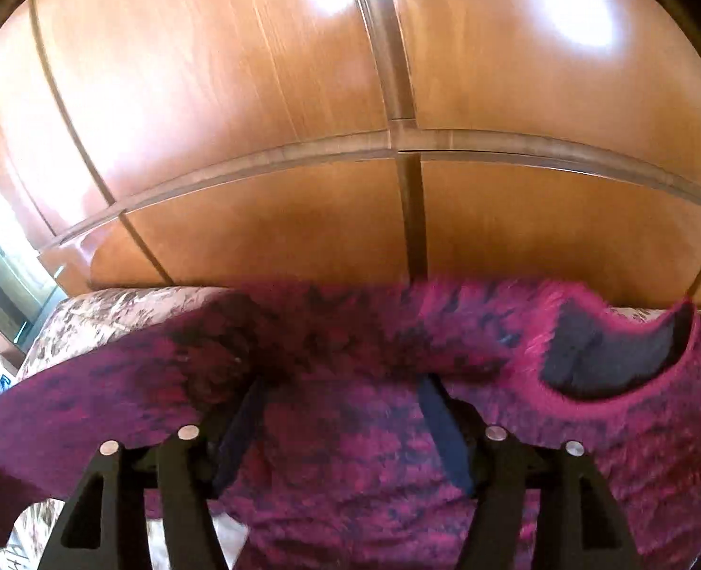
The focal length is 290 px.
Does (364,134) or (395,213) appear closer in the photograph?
(364,134)

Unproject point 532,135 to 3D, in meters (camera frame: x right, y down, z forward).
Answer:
(0.135, -0.113, 0.165)

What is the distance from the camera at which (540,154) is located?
0.173m

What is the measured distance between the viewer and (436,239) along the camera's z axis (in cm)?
26.4

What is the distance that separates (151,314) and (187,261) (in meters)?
0.097

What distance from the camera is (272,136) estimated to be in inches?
8.67

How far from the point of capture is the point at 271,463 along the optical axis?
0.188m

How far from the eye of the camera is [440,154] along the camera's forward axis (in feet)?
0.664

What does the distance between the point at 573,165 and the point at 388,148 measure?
0.153 m

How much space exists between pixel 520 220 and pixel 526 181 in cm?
3.9

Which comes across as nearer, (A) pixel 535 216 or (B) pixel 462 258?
(A) pixel 535 216

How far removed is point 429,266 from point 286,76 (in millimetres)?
220

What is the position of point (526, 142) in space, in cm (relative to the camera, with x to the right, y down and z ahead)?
(13.2, -10.9, 17.1)

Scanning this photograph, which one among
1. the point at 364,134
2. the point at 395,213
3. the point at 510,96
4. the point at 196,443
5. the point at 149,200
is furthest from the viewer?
the point at 149,200

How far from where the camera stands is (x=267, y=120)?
208mm

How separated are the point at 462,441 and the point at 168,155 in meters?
0.345

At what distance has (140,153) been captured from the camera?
0.249 meters

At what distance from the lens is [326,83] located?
17.7 centimetres

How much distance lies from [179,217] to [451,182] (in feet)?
1.036

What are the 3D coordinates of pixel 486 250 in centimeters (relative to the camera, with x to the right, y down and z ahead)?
(13.0, -3.4, 25.7)

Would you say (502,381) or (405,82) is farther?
(502,381)

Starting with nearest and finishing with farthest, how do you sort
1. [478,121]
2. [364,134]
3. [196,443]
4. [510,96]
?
[196,443] < [510,96] < [478,121] < [364,134]

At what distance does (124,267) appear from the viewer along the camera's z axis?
432mm
